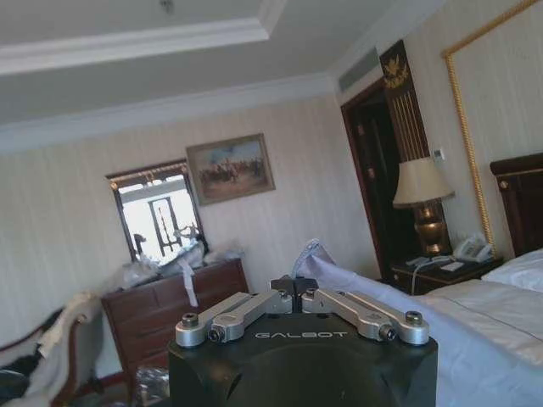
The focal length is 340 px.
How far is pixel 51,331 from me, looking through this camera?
2.419 metres.

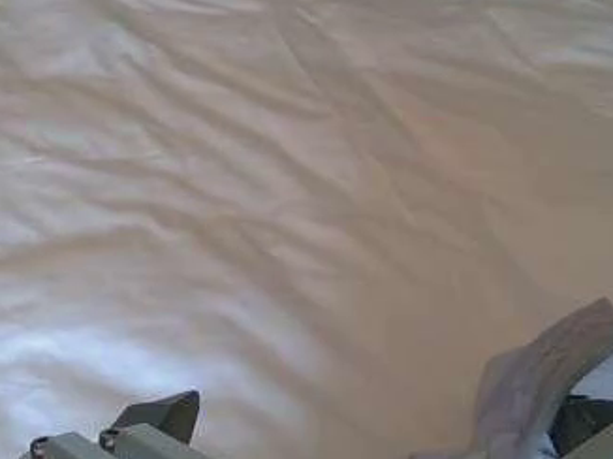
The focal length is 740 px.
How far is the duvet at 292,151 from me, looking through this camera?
0.782 metres.

